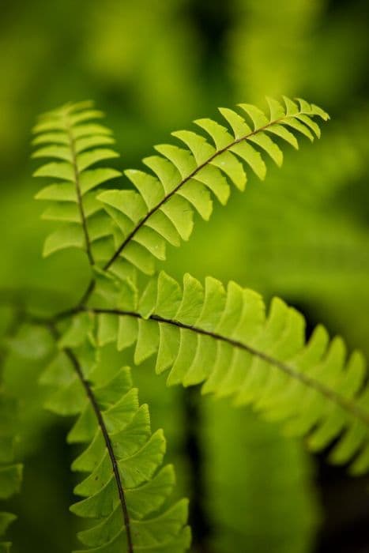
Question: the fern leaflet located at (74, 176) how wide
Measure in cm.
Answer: 2.6 cm

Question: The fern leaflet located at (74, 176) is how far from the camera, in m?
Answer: 0.230 m

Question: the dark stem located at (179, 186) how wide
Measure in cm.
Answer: 0.1 cm

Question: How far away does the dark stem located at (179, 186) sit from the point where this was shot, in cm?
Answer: 21.0 cm

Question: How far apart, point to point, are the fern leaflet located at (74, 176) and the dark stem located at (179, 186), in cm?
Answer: 3.8 cm

